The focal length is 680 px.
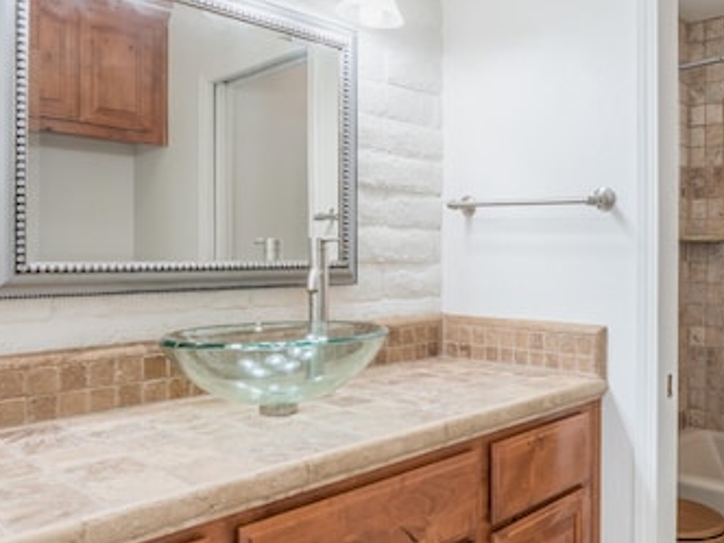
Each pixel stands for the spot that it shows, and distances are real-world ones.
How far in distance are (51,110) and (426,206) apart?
975 mm

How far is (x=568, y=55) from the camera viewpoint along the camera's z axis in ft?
5.56

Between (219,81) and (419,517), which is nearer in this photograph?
(419,517)

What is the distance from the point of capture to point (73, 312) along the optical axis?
1.42m

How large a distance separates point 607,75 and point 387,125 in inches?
24.1

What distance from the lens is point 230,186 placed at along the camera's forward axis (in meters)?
1.63

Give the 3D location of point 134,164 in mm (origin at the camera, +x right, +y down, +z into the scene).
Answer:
(-449, -220, 1505)

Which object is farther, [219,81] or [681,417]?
[681,417]

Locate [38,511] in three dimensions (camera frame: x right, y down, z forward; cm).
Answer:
(-37, 28, 90)

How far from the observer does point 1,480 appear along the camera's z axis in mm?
1022

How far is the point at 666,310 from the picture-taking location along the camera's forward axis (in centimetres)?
155

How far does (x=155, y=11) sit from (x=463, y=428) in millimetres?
1055

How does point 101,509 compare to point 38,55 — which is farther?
point 38,55

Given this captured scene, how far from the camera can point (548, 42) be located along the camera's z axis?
1738 millimetres

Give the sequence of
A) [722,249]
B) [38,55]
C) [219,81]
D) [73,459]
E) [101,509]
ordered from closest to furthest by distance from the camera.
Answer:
[101,509], [73,459], [38,55], [219,81], [722,249]

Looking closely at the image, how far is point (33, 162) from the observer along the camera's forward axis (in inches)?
53.6

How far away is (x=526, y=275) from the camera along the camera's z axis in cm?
180

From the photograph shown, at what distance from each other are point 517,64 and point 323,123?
555 millimetres

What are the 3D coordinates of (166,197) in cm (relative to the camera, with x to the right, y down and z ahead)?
(-40, -16, 154)

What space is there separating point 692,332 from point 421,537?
96.6 inches

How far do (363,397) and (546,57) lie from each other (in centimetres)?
101

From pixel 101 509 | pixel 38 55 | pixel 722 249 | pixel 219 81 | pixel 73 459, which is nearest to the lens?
pixel 101 509

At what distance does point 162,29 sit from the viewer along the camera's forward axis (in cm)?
152
